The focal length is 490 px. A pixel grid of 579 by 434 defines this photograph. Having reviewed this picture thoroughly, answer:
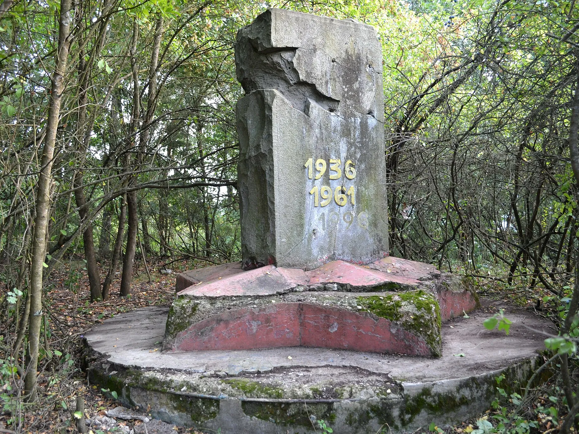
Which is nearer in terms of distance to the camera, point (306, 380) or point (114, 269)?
point (306, 380)

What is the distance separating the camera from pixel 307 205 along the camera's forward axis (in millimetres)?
3887

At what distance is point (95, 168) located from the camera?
4.12 m

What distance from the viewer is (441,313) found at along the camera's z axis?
12.6 ft

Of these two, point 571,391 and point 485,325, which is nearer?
point 485,325

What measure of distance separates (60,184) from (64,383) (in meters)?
1.54

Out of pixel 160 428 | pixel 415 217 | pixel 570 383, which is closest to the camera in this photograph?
pixel 570 383

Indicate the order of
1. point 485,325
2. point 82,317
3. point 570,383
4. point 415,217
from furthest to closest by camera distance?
point 415,217 > point 82,317 > point 570,383 > point 485,325

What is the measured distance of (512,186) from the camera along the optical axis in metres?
5.46

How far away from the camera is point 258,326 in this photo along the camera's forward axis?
3413 millimetres

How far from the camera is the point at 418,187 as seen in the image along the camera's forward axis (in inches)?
224

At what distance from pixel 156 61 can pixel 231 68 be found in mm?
1165

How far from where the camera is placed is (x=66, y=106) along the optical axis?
3242 mm

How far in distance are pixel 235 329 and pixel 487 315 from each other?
7.09 ft

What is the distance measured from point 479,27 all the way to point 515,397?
133 inches

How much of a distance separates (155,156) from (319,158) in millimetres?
2627

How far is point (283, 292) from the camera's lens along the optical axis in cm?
350

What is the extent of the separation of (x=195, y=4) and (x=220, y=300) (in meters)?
4.13

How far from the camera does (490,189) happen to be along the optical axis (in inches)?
218

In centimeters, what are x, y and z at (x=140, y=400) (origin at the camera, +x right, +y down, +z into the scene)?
(-88, 108, 289)

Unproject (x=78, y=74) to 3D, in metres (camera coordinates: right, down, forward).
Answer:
(-1.47, -0.99, 3.41)

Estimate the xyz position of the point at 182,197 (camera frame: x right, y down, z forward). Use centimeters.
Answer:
(-189, -34, 862)

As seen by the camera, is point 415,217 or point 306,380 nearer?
point 306,380
